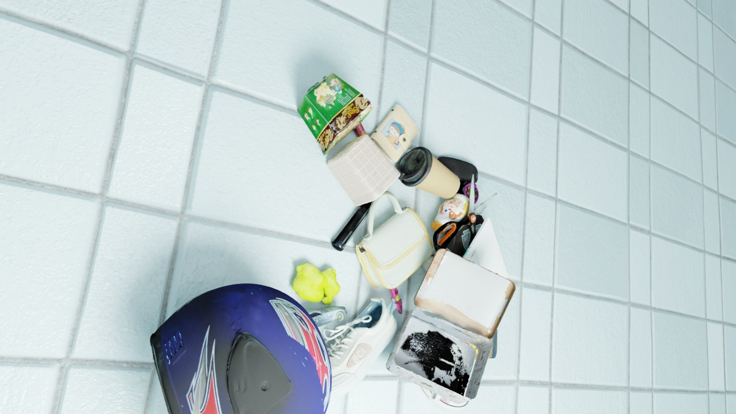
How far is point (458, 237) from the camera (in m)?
1.20
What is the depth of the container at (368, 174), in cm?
106.9
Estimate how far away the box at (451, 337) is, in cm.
105.7
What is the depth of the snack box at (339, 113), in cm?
103.4
